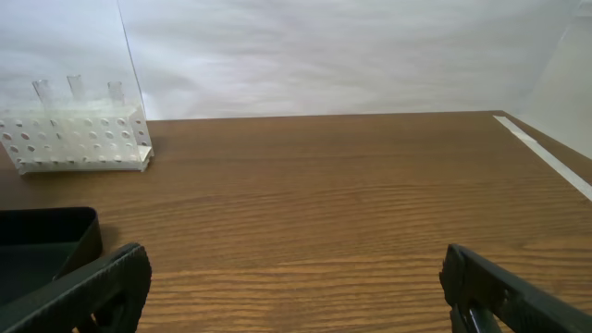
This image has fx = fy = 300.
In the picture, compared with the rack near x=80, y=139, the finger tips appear lower.
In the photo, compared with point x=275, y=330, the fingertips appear higher.
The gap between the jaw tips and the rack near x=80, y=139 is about 44.3 cm.
